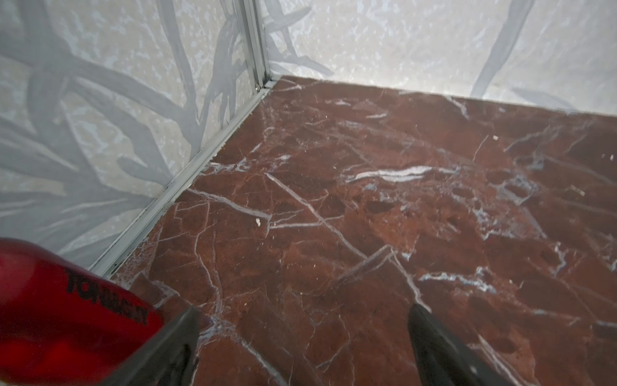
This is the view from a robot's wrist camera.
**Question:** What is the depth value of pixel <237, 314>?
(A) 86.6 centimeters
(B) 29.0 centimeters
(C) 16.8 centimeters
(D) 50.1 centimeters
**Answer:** C

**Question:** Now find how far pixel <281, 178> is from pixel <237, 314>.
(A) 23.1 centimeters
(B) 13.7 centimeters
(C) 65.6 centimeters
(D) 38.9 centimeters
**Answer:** B

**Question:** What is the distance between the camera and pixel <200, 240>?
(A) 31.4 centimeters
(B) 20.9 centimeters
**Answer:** B

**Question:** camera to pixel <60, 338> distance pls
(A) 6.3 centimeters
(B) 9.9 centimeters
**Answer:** B

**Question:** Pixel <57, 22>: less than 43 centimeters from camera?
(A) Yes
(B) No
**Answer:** A

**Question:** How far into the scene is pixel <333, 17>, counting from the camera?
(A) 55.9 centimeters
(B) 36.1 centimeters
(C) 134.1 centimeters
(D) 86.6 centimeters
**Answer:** B

